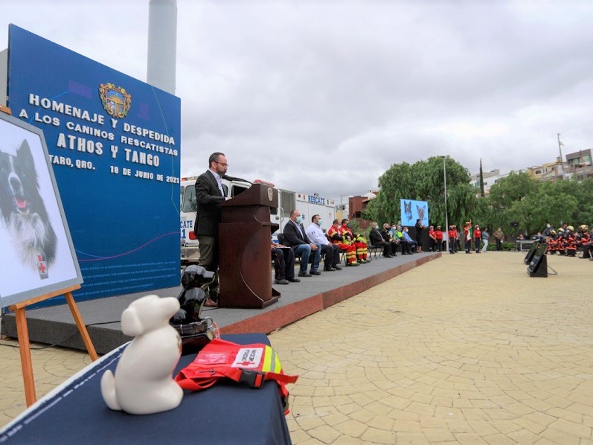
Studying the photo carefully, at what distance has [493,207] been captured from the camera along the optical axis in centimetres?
3870

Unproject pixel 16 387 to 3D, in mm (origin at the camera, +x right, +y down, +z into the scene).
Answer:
(-1900, 1122, 2545)

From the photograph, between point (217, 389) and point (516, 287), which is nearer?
point (217, 389)

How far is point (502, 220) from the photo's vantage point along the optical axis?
36.2 meters

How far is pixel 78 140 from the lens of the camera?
4436 mm

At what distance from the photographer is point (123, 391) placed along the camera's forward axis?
1.15 metres

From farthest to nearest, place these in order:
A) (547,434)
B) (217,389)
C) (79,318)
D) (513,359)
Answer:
(513,359) > (79,318) > (547,434) > (217,389)

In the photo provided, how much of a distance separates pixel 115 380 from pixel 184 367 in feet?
1.40

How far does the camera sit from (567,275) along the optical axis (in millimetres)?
8638

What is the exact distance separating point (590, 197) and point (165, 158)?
41.9 metres

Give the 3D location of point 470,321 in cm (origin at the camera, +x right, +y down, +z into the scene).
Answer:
(200, 114, 411)

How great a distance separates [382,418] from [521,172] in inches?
1729

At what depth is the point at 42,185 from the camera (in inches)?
95.9

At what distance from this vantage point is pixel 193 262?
8.63 metres

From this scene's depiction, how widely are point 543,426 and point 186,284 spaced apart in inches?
79.5

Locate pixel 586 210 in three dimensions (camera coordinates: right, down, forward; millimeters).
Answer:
(28127, -1104, 34367)

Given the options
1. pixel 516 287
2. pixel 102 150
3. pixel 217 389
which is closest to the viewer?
pixel 217 389

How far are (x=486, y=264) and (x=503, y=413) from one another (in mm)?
11898

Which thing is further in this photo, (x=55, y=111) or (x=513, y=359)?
(x=55, y=111)

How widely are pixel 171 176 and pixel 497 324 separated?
4.87 metres

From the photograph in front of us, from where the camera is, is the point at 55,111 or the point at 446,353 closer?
the point at 446,353

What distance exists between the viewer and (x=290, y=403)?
224 cm

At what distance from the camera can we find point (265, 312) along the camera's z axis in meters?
3.70
